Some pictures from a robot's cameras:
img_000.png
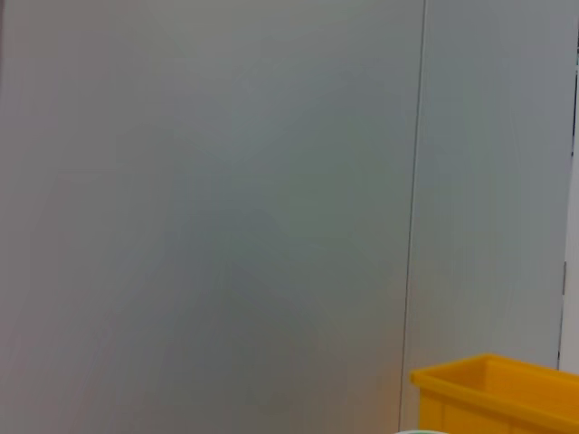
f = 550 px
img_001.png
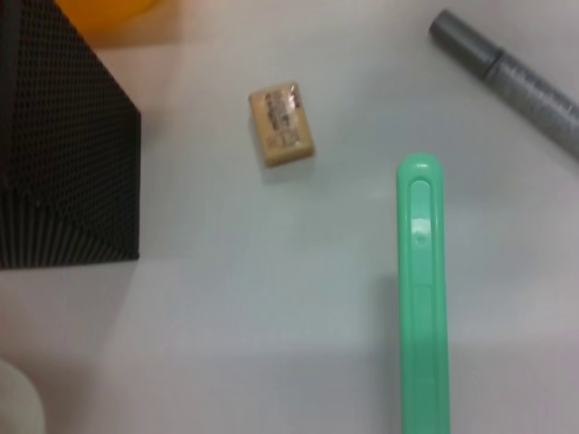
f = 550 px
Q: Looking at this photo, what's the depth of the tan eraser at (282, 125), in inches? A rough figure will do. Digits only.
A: 9
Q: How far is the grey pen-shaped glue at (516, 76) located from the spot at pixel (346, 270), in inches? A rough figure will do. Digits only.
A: 4
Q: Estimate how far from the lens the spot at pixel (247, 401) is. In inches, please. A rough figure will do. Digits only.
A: 9
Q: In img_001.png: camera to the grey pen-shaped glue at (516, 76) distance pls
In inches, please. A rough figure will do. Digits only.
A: 9
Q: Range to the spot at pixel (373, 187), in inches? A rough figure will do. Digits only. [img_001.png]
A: 9
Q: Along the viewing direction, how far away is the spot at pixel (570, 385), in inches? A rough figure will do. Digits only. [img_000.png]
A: 21
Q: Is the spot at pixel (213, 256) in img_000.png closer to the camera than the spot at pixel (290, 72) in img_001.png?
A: No
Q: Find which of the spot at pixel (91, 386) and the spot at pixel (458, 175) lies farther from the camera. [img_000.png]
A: spot at pixel (458, 175)
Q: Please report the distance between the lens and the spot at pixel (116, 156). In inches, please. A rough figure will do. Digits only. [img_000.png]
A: 14
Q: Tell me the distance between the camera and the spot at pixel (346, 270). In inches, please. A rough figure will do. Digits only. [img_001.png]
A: 9
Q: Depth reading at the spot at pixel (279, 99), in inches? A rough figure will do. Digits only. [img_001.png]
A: 9
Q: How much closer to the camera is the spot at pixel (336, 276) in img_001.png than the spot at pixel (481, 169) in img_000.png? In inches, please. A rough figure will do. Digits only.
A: 18
